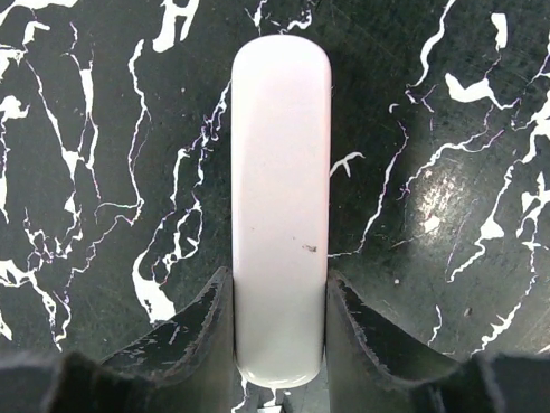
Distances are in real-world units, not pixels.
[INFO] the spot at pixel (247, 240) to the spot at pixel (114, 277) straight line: 0.098 metres
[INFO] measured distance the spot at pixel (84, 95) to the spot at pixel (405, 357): 0.164 metres
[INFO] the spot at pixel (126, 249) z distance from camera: 0.193 metres
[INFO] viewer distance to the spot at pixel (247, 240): 0.127 metres
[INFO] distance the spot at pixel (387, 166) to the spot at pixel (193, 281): 0.094 metres
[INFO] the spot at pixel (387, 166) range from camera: 0.160 metres
